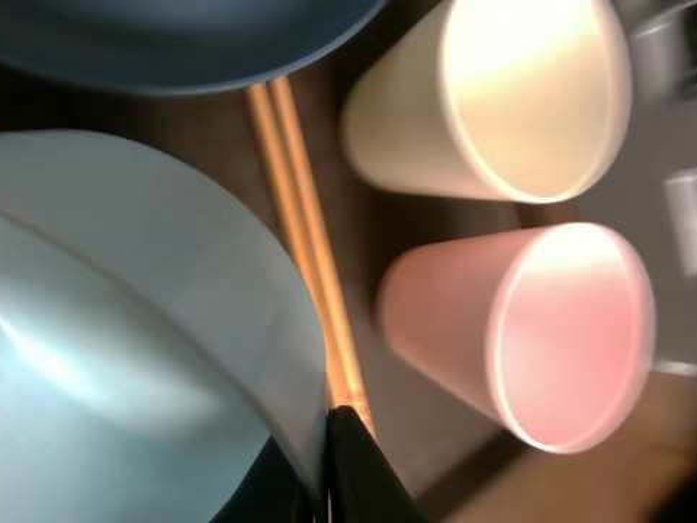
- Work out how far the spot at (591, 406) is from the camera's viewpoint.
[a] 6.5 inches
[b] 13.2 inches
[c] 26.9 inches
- a
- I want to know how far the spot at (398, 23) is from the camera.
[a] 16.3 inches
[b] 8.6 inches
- b
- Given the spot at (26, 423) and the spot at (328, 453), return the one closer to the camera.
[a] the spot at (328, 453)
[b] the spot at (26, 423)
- a
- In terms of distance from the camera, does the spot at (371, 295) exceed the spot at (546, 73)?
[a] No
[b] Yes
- b
